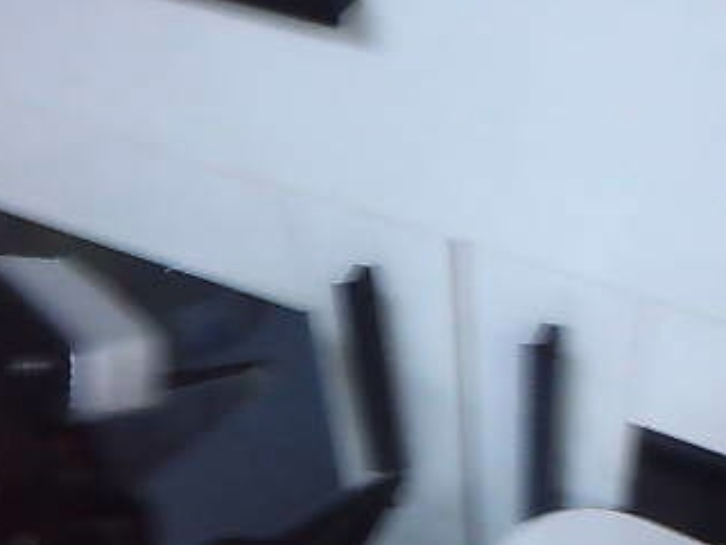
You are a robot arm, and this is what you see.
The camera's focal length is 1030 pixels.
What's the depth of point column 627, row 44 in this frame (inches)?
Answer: Looks like 10.4 in.
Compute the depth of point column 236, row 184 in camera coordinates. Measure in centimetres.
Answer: Roughly 40.2 cm from the viewpoint.
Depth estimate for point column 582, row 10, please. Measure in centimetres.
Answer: Roughly 26.5 cm.
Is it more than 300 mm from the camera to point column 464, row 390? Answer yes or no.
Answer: Yes
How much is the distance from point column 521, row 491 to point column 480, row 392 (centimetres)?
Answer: Straight line: 6.0 cm.
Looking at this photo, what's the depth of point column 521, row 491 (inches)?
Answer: 17.6 in, roughly.
